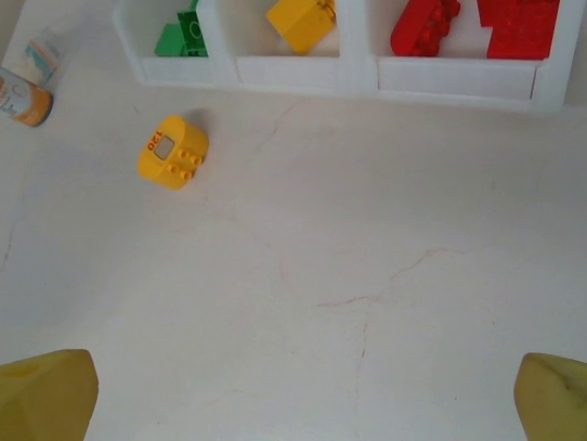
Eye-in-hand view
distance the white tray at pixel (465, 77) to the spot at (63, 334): 0.421 m
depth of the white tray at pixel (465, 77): 0.239 m
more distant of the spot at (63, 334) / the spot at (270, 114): The spot at (63, 334)
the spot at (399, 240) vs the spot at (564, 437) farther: The spot at (399, 240)
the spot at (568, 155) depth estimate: 0.240 m
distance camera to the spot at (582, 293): 0.221 m
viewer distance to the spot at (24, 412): 0.073 m
